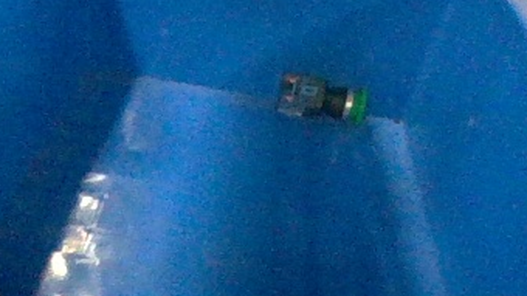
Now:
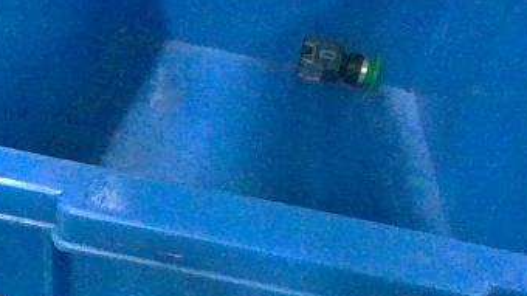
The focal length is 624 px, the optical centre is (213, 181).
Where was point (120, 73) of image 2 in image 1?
[85, 121]
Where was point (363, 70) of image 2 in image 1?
[348, 104]
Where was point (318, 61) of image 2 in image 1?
[299, 97]
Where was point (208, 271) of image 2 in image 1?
out of view
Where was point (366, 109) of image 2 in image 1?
[352, 147]
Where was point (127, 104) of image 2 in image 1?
[93, 159]
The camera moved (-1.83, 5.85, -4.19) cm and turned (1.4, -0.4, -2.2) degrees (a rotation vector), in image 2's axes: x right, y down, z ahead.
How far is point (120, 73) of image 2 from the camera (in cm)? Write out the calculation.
In image 1: (85, 121)
Lens distortion: small
Without the rotation = (85, 121) rotated by (-1.4, 0.4, 2.2) degrees = (92, 132)
Parallax in y = 132 - 73 = 59 px
Pixels from centre = 132 - 181 = -49 px
Depth = (focal length * move down - pixels from centre * move ahead) / parallax = (624 * 5.85 - (-49) * (-4.19)) / 59 = (3650.4 - 205.31) / 59 = 3445.09 / 59 = 58.4 cm
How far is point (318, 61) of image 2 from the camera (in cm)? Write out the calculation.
In image 1: (299, 97)
Lens distortion: small
Without the rotation = (299, 97) rotated by (-1.4, 0.4, 2.2) degrees = (306, 116)
Parallax in y = 116 - 61 = 55 px
Pixels from centre = 116 - 181 = -65 px
Depth = (focal length * move down - pixels from centre * move ahead) / parallax = (624 * 5.85 - (-65) * (-4.19)) / 55 = (3650.4 - 272.35) / 55 = 3378.05 / 55 = 61.4 cm
